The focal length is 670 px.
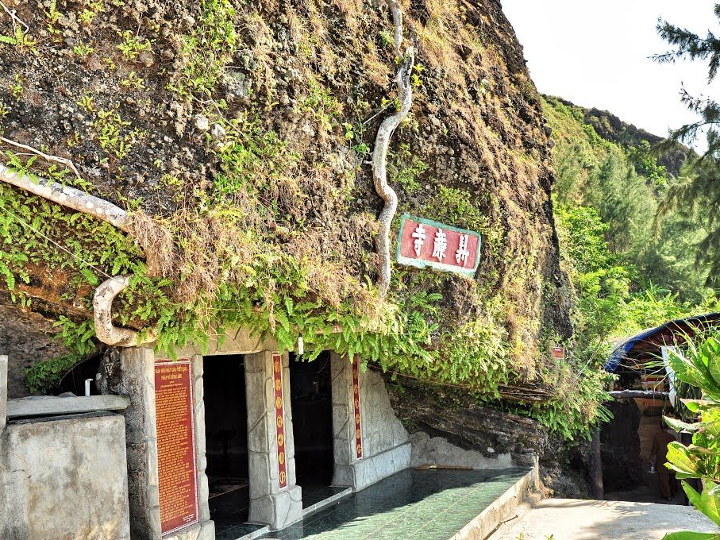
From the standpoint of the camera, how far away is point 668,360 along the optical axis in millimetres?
3884

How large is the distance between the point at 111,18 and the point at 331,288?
3155mm

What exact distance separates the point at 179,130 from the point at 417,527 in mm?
4892

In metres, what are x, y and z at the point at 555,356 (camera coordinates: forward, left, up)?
(10.56, -3.07, -1.35)

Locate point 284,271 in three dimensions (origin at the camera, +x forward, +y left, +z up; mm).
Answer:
(6350, 719, -19)

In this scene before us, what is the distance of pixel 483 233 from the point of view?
9.07 meters

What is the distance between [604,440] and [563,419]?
468cm

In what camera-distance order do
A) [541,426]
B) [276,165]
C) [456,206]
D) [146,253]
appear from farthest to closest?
1. [541,426]
2. [456,206]
3. [276,165]
4. [146,253]

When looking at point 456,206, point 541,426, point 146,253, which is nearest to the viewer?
point 146,253

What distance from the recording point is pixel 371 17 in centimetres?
844

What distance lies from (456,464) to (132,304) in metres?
6.91

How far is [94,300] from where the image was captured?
5.30m

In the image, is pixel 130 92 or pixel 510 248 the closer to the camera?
pixel 130 92

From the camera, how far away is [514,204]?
9854mm

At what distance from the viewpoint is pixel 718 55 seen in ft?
39.1

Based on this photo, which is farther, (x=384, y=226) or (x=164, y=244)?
(x=384, y=226)

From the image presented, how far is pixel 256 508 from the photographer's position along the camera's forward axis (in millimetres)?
7454

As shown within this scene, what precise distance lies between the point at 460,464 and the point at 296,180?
6117 millimetres

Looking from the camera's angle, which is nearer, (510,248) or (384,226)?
(384,226)

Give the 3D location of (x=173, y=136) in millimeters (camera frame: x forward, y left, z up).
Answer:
(5869, 1649, 1182)

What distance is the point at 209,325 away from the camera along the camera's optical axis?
20.1 ft

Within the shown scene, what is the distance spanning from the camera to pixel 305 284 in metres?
6.44

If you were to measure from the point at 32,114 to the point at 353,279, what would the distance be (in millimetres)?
3415
